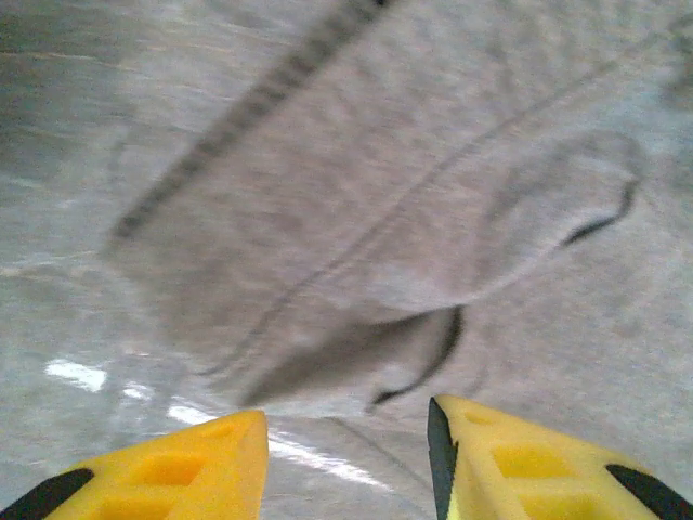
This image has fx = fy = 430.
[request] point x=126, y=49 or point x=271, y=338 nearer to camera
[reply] Point x=126, y=49.
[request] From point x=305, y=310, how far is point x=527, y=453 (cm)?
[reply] About 11.6 cm.
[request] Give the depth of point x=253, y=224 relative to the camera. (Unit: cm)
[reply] About 16.5 cm.
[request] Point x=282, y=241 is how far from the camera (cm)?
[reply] About 16.9 cm.
